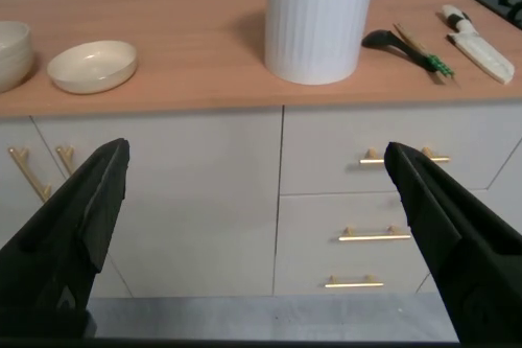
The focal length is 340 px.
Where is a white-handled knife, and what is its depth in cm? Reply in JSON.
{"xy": [479, 49], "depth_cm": 50.0}
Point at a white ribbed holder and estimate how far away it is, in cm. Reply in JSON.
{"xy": [316, 24], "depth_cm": 40.6}
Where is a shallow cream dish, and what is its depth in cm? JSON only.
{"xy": [93, 65], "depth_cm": 52.7}
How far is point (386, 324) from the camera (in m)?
0.909
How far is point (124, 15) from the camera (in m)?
0.694
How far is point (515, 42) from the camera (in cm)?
53.1
